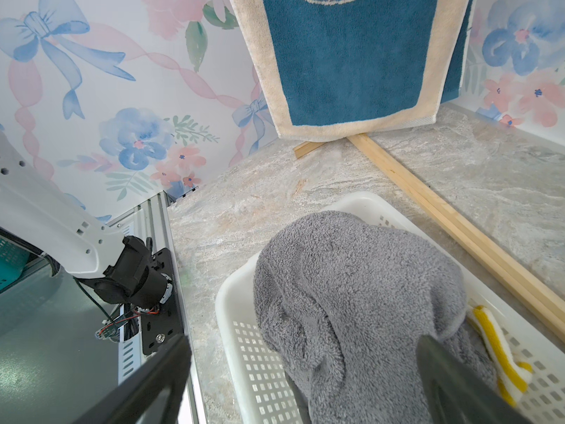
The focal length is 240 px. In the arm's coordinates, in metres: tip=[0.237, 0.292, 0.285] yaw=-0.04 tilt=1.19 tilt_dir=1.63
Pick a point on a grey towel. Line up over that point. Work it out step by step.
Grey towel: pixel (357, 287)
Where the gripper would land: (346, 391)
Error right in the image ≈ 0.021 m
Error up in the image ≈ 0.062 m
Image right, in the arm's axes = (cos(yaw), sin(yaw)) = (cos(-0.04), sin(-0.04)) = (0.999, -0.040)
Image up, in the arm's axes = (-sin(yaw), cos(yaw)) = (0.040, 0.999)
Move = error right × image right + error up × image up = 0.021 × (0.999, -0.040) + 0.062 × (0.040, 0.999) = (0.023, 0.061) m
Goal = tip + move = (0.237, 0.292) + (0.023, 0.061) = (0.260, 0.353) m
Distance to move = √(0.023² + 0.061²) = 0.065 m
Already lined up (within 0.02 m)? 0.065 ≥ 0.02, so no
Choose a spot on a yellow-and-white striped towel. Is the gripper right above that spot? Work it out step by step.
Yellow-and-white striped towel: pixel (515, 371)
Where the gripper would land: (346, 391)
Error right in the image ≈ 0.138 m
Error up in the image ≈ 0.013 m
Image right, in the arm's axes = (cos(yaw), sin(yaw)) = (cos(-0.04), sin(-0.04)) = (0.999, -0.040)
Image up, in the arm's axes = (-sin(yaw), cos(yaw)) = (0.040, 0.999)
Move = error right × image right + error up × image up = 0.138 × (0.999, -0.040) + 0.013 × (0.040, 0.999) = (0.138, 0.007) m
Goal = tip + move = (0.237, 0.292) + (0.138, 0.007) = (0.375, 0.299) m
Distance to move = √(0.138² + 0.007²) = 0.138 m
Lined up (within 0.02 m)? 0.138 ≥ 0.02, so no
